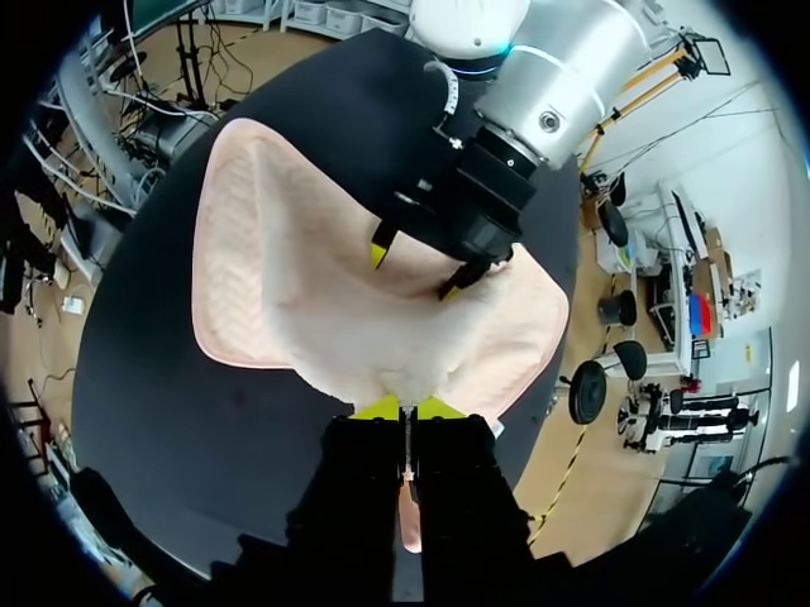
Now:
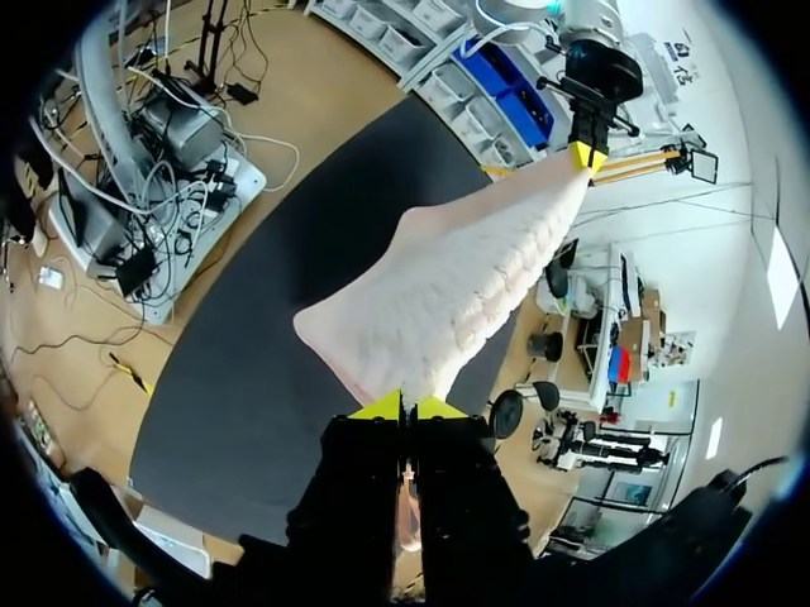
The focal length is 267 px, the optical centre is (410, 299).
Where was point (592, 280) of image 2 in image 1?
[648, 230]
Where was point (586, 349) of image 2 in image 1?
[659, 310]
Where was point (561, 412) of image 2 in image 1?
[644, 386]
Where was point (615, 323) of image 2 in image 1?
[686, 266]
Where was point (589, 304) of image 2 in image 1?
[652, 258]
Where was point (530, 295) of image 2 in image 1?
[590, 256]
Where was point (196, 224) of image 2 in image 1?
hidden
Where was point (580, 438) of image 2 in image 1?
[667, 411]
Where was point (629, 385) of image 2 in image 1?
[707, 344]
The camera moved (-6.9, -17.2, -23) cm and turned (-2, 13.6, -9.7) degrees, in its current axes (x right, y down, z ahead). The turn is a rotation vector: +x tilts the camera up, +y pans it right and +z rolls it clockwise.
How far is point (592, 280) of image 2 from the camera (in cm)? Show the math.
Match in image 1: (648, 230)
Lens distortion: too large to triangulate
Depth ≈ 254.9 cm
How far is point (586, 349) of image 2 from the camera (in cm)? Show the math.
Match in image 1: (659, 310)
Lens distortion: too large to triangulate
Depth ≈ 277.8 cm
